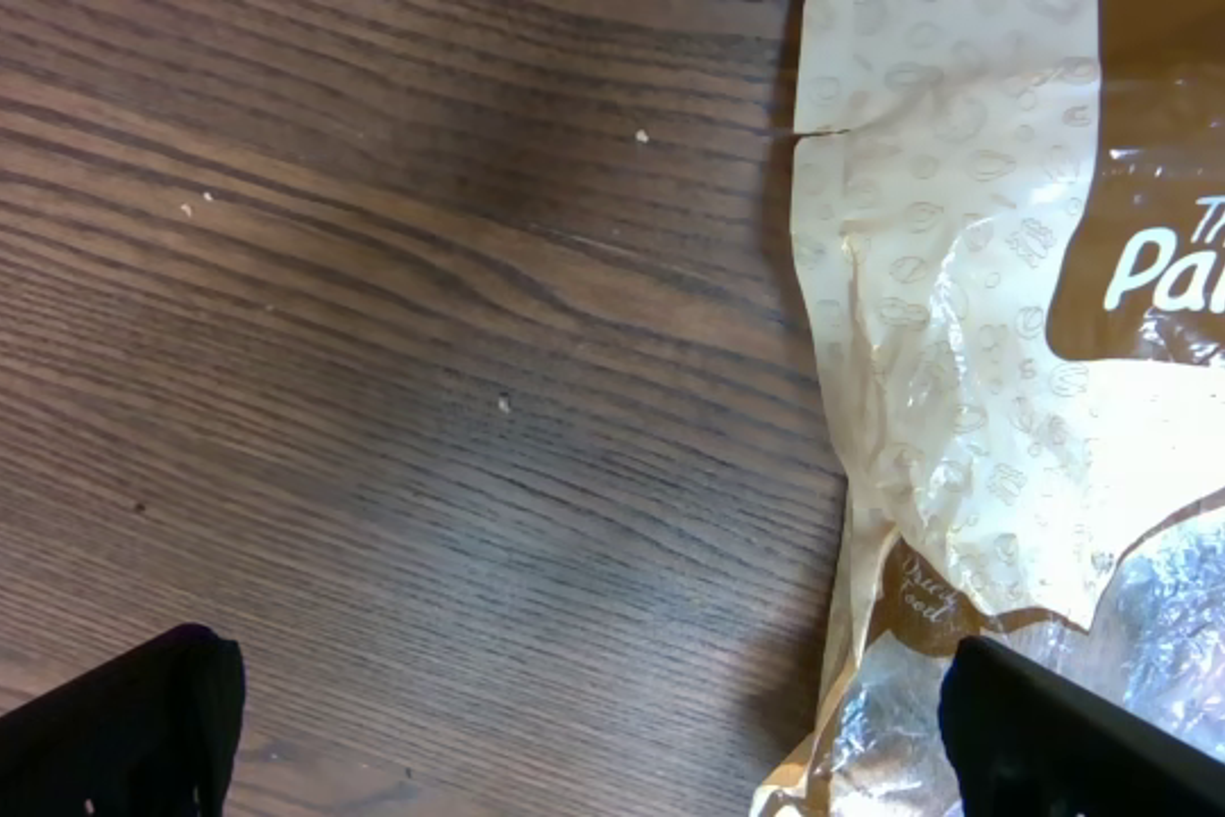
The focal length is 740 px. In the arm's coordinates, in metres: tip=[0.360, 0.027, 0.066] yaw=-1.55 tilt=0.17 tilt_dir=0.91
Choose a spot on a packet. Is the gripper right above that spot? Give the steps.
Packet: pixel (1051, 216)
Spot straight below the gripper: (623, 449)
Error right in the image ≈ 0.066 m
Error up in the image ≈ 0.055 m
Image right, in the arm's axes = (cos(yaw), sin(yaw)) = (cos(-1.55), sin(-1.55)) = (0.021, -1.000)
Image up, in the arm's axes = (-sin(yaw), cos(yaw)) = (1.000, 0.021)
Move = error right · image right + error up · image up = 0.066 · (0.021, -1.000) + 0.055 · (1.000, 0.021) = (0.056, -0.065) m
New position = tip + move = (0.360, 0.027) + (0.056, -0.065) = (0.416, -0.038) m
Length of the move = √(0.056² + (-0.065)²) = 0.086 m
Lined up (within 0.02 m)? 0.086 ≥ 0.02, so no
